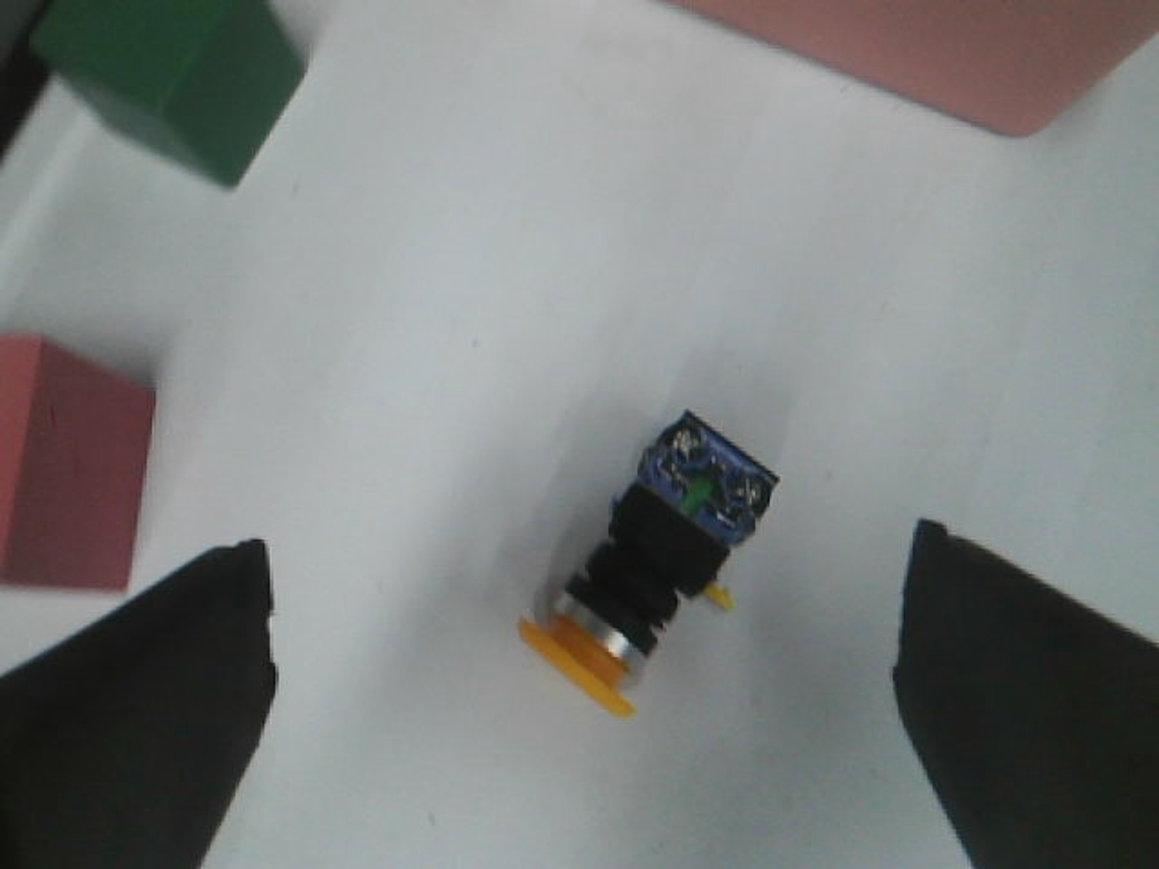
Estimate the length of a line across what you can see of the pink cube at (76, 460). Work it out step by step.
Physical span ≈ 6.3 cm
Edge pixels: (76, 357), (76, 587)
Apparent span = 587 - 357 = 230 px
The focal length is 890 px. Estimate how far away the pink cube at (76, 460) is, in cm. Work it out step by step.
Depth = focal length · physical span / apparent span = 890 · 6.3 / 230 = 24.4 cm
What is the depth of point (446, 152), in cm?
30.0
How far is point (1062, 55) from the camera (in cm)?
24.3
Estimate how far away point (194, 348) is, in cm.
28.7
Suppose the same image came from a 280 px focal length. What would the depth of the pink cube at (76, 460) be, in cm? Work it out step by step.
Depth = focal length · physical span / apparent span = 280 · 6.3 / 230 = 7.7 cm
